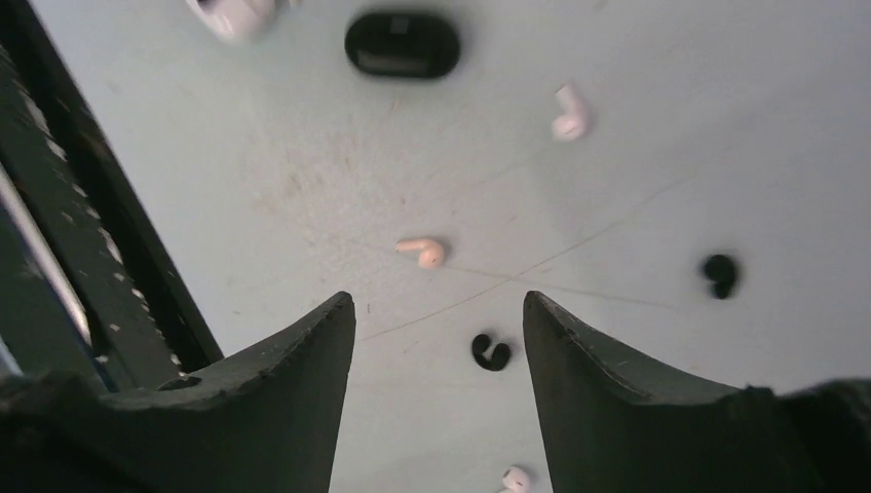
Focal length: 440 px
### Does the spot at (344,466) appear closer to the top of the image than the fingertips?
no

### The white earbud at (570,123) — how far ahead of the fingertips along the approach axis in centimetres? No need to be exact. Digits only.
14

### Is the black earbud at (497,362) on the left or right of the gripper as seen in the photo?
right

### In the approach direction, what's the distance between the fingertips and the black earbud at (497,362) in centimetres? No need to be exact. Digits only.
4

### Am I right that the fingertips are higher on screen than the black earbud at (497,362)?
yes

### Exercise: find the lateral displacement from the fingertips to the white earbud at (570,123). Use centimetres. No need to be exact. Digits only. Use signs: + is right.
8

